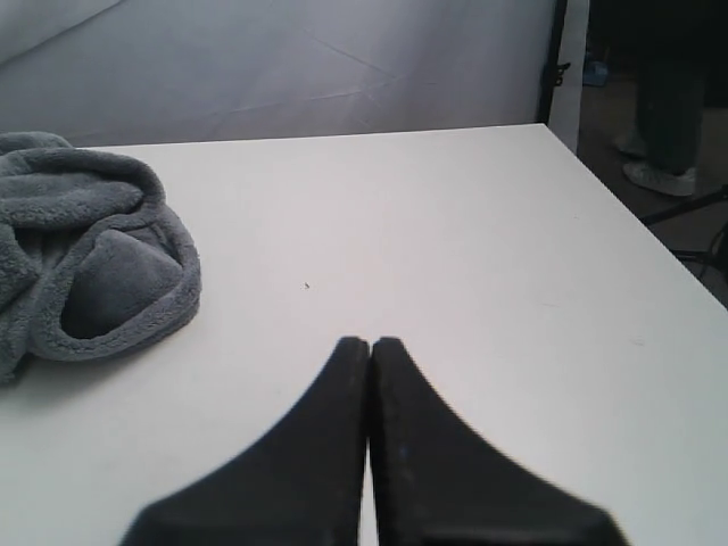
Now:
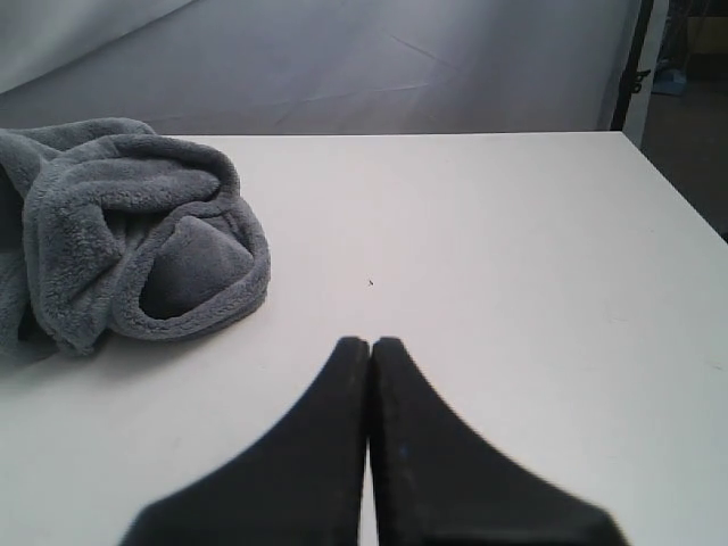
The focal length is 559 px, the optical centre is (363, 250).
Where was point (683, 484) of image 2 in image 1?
[612, 456]
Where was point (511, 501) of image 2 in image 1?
on the gripper
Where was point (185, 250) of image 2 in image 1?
[108, 265]
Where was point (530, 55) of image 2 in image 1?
[456, 52]
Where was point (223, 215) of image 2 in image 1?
[149, 226]
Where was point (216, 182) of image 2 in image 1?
[139, 193]
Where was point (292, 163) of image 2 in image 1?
[223, 169]
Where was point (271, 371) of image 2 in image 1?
[206, 383]
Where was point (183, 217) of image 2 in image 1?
[104, 232]
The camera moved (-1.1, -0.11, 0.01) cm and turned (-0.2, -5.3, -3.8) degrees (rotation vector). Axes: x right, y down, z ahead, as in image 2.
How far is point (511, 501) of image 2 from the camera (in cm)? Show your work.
In image 1: it moves with the camera, so can't triangulate
Estimated depth ≈ 5.8 cm
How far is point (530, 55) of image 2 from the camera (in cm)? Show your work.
In image 1: (456, 52)
Lens distortion: small
Corrected for the turn = (456, 52) rotated by (0.2, 5.3, 3.8) degrees = (524, 54)
Disparity in x = 524 - 530 = -6 px, too small to triangulate
Estimated depth ≈ 106.0 cm
